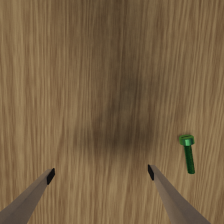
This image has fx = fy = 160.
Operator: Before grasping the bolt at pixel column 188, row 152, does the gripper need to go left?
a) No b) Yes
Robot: a
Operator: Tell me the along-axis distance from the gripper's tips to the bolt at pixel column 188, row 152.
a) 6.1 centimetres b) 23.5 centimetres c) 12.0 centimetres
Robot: a
